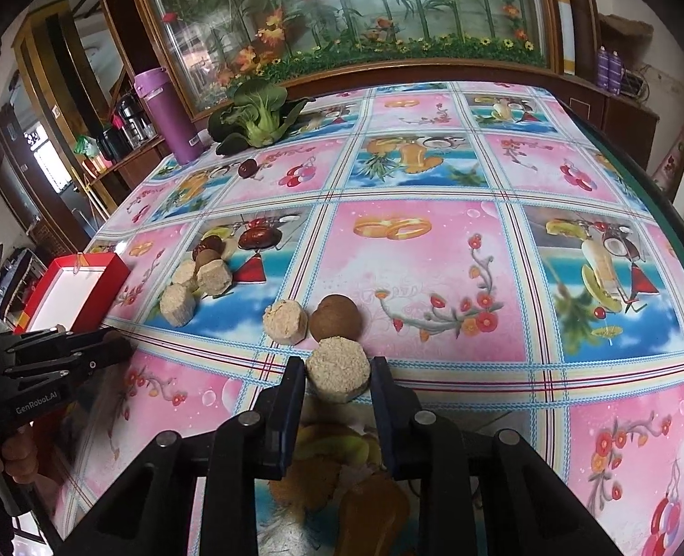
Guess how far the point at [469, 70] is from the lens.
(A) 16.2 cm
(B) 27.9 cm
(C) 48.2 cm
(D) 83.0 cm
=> (D)
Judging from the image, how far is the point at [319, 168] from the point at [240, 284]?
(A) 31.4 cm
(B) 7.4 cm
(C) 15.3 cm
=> (C)
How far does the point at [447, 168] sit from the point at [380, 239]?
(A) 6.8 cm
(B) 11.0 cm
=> (B)
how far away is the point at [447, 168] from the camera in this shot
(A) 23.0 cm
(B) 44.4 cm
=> (A)
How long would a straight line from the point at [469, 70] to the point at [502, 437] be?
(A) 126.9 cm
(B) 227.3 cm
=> (A)
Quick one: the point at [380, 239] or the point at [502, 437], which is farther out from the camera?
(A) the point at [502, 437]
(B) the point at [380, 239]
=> (B)
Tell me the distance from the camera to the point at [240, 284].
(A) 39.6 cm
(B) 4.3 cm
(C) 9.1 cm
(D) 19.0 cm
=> (D)
